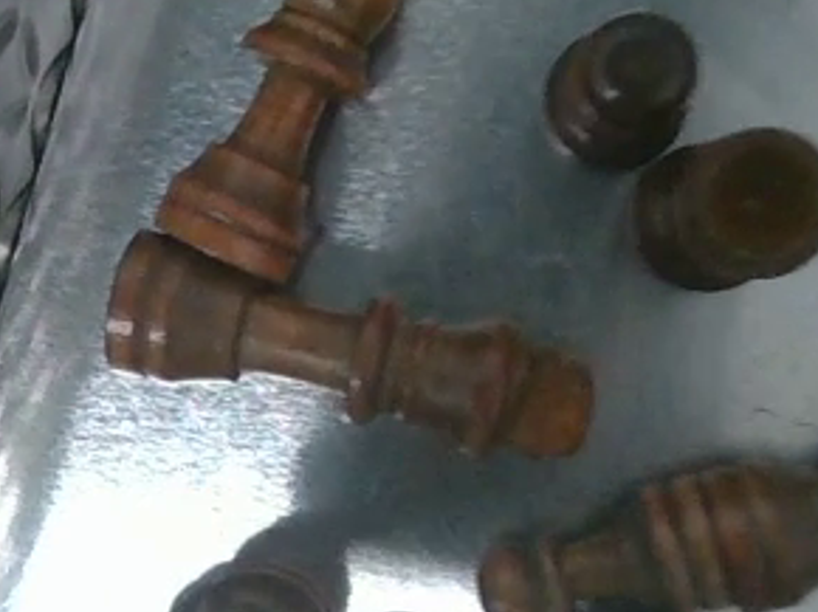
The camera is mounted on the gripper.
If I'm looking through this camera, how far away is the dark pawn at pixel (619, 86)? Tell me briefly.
Along the camera's viewing axis, the dark pawn at pixel (619, 86) is 11.3 cm out.
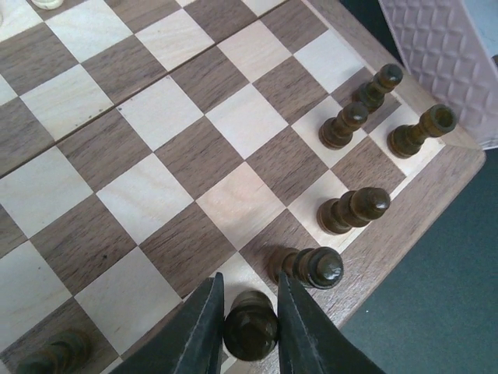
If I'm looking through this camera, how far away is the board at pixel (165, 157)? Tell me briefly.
Along the camera's viewing axis, the board at pixel (165, 157) is 14.0 cm out.
